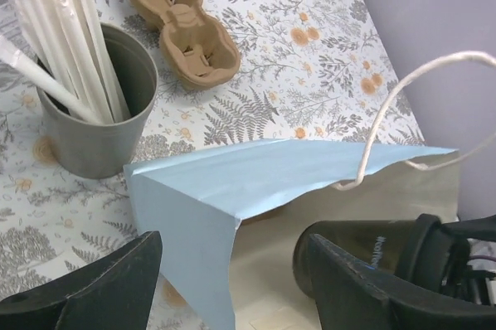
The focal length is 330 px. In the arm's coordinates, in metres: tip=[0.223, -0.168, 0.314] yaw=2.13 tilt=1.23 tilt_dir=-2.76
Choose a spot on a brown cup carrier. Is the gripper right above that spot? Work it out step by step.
Brown cup carrier: pixel (201, 51)
Spot straight below the gripper: (130, 281)
Gap right in the picture ≈ 0.065 m
Gap up in the picture ≈ 0.347 m
Picture right, in the arm's axes = (cos(yaw), sin(yaw)) = (cos(2.13), sin(2.13)) = (-0.531, 0.848)
Picture up, in the arm's axes = (-sin(yaw), cos(yaw)) = (-0.848, -0.531)
Move = gap right × picture right + gap up × picture up = 0.065 × (-0.531, 0.848) + 0.347 × (-0.848, -0.531) = (-0.329, -0.129) m
New position = tip + move = (0.223, -0.168) + (-0.329, -0.129) = (-0.106, -0.297) m
Length of the move = √((-0.329)² + (-0.129)²) = 0.353 m
Lined up (within 0.02 m)? 0.353 ≥ 0.02, so no
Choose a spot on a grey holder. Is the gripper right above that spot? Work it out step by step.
Grey holder: pixel (91, 151)
Spot straight below the gripper: (130, 281)
Gap right in the picture ≈ -0.065 m
Gap up in the picture ≈ 0.121 m
Picture right, in the arm's axes = (cos(yaw), sin(yaw)) = (cos(2.13), sin(2.13)) = (-0.531, 0.848)
Picture up, in the arm's axes = (-sin(yaw), cos(yaw)) = (-0.848, -0.531)
Move = gap right × picture right + gap up × picture up = -0.065 × (-0.531, 0.848) + 0.121 × (-0.848, -0.531) = (-0.068, -0.119) m
New position = tip + move = (0.223, -0.168) + (-0.068, -0.119) = (0.155, -0.287) m
Length of the move = √((-0.068)² + (-0.119)²) = 0.137 m
Lined up (within 0.02 m)? 0.137 ≥ 0.02, so no
